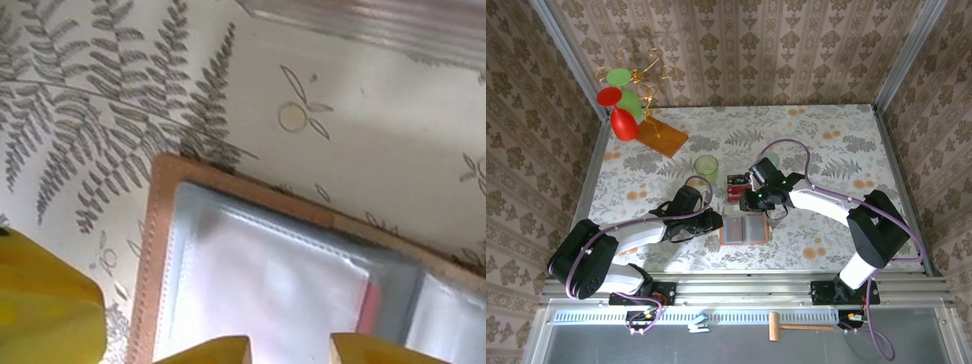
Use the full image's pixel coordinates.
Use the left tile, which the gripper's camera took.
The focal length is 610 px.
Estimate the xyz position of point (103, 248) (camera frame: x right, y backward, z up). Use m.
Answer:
(-0.047, -0.214, -0.022)

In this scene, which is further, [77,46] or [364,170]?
[77,46]

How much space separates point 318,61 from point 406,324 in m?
0.068

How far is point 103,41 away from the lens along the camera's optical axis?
19.3 cm

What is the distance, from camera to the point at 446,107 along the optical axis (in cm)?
13.9

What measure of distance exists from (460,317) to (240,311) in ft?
0.196

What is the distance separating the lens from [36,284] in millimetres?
167

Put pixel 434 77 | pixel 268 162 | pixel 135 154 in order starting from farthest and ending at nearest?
pixel 135 154 > pixel 268 162 > pixel 434 77

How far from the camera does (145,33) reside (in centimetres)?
18.3

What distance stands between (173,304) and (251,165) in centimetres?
4.9

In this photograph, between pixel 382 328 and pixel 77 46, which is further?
pixel 77 46

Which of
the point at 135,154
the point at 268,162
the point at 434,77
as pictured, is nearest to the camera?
the point at 434,77

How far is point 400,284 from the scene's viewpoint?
14.5cm

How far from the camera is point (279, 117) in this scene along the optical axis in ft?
0.539

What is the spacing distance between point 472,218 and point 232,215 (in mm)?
61

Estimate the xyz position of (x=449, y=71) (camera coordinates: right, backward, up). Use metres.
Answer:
(0.048, -0.137, 0.025)

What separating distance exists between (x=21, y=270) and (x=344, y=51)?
0.339 feet

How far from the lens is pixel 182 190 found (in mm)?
177

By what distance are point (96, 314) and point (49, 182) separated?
0.075 metres

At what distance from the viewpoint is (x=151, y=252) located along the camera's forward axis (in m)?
0.192

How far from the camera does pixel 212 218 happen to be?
0.170 m

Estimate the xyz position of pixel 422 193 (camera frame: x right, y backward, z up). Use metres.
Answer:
(0.044, -0.147, -0.003)

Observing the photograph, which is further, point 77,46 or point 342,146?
point 77,46
